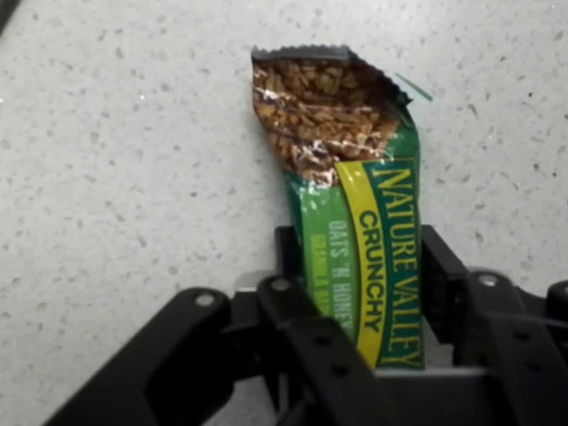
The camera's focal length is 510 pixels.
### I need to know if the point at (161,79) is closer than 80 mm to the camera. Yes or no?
no

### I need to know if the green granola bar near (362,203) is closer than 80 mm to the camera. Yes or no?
no

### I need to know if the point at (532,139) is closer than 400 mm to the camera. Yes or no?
yes

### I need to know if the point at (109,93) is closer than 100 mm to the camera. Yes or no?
no

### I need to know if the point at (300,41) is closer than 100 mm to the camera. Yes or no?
no

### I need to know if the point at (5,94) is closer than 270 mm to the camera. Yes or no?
yes

